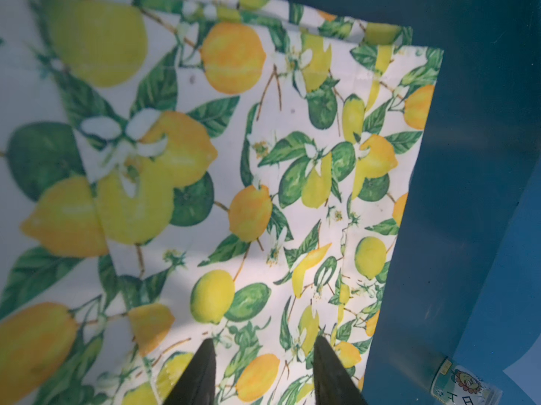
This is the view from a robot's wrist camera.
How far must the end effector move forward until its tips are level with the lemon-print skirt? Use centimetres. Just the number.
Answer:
2.2
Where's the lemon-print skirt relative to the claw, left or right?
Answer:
left
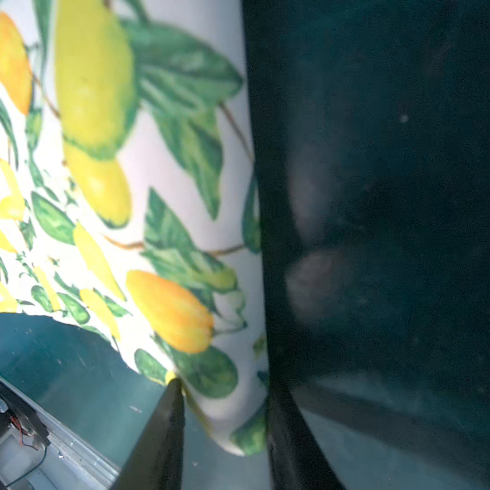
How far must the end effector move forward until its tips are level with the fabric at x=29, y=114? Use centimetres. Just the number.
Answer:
1.8
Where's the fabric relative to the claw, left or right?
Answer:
left
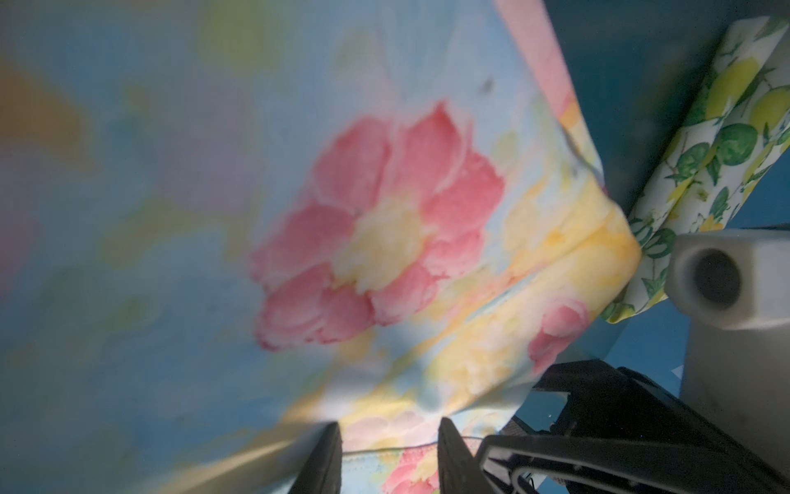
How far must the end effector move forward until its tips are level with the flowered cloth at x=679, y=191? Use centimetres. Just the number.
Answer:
10.8
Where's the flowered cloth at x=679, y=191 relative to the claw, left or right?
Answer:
right
